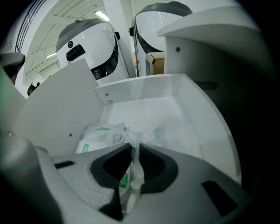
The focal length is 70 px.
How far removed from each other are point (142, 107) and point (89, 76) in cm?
20.7

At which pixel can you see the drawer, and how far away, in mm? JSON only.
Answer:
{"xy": [144, 91], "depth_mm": 212}

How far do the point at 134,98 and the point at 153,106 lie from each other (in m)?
0.076

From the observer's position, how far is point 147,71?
288 millimetres

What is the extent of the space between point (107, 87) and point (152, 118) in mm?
175

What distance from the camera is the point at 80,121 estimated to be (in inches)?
5.49

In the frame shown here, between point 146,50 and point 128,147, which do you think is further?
point 146,50

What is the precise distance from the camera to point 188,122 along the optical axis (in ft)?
0.521

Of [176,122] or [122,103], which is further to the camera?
[122,103]

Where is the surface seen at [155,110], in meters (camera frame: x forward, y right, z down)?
(0.203, 0.058, -0.006)

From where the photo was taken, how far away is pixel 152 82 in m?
0.187

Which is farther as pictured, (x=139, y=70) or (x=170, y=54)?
(x=139, y=70)

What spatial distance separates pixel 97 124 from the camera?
209mm

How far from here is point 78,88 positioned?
5.38 inches

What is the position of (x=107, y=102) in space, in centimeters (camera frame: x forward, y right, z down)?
(25.5, -11.9, -3.8)

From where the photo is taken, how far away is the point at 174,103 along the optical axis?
205 millimetres

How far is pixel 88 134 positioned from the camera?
5.03 inches

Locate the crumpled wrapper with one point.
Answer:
[146, 134]

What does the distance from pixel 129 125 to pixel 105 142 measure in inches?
3.34
